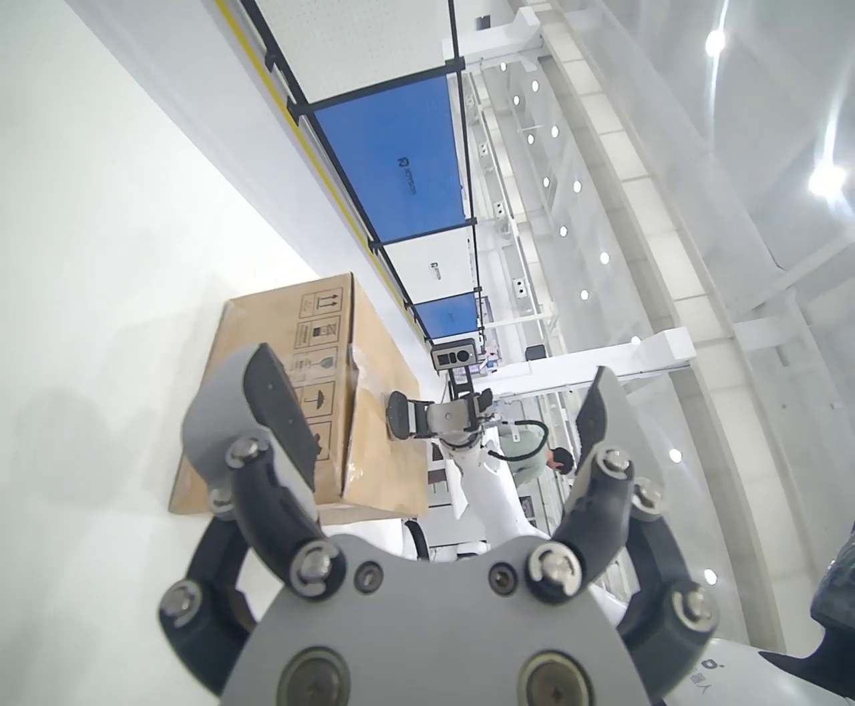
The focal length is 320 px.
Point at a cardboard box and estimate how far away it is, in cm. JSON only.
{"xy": [343, 361], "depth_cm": 30.1}
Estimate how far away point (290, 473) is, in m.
0.082
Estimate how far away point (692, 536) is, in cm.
492.5
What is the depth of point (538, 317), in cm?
713.7
